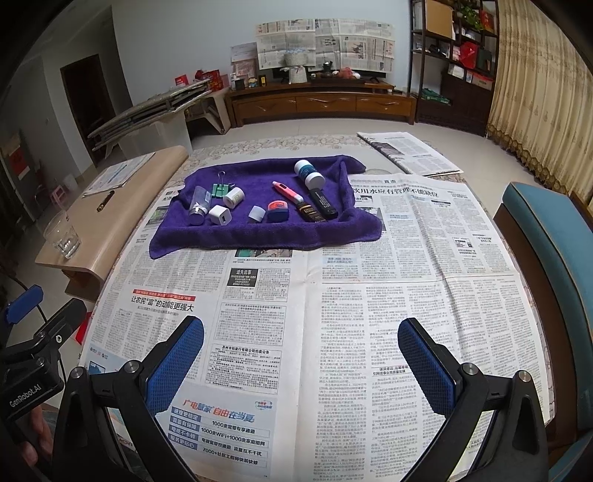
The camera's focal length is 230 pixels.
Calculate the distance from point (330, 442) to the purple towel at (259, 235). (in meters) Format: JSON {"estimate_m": 0.284}
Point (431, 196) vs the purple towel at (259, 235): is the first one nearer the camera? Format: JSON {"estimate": false}
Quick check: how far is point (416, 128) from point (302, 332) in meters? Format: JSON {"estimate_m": 2.280}
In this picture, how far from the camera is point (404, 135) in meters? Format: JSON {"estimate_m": 0.616}
